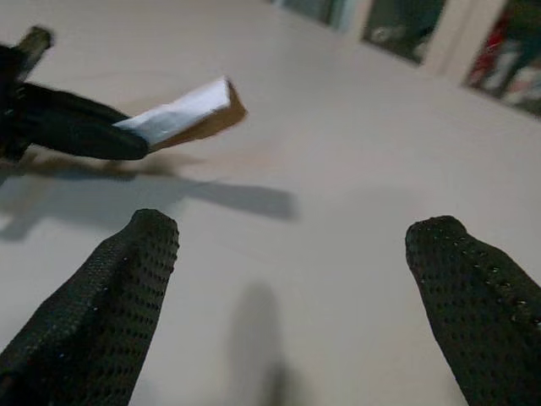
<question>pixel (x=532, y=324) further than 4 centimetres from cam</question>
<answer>Yes.</answer>
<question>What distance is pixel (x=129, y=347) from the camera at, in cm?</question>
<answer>7.0 centimetres.</answer>
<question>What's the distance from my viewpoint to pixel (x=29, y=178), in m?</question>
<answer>0.224 metres.</answer>
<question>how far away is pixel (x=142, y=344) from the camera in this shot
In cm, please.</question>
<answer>7.6 centimetres.</answer>
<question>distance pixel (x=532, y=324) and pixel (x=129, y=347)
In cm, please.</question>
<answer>7.7 centimetres.</answer>
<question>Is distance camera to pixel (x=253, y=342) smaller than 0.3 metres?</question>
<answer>Yes.</answer>
